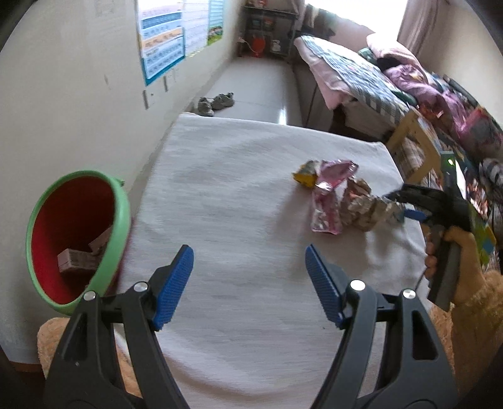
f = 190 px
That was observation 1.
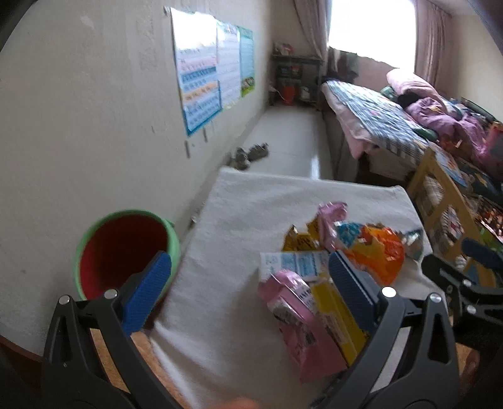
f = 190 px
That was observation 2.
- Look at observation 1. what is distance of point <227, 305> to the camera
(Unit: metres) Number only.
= 0.201
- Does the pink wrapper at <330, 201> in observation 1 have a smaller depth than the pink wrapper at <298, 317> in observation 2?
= nope
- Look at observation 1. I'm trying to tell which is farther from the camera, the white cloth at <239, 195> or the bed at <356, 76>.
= bed
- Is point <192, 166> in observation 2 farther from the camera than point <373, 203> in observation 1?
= yep
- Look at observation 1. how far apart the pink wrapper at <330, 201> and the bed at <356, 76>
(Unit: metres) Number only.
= 0.763
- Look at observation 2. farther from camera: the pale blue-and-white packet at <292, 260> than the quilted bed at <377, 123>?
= nope
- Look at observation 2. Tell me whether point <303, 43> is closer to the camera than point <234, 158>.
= nope
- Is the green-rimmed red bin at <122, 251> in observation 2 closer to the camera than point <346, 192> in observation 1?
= nope
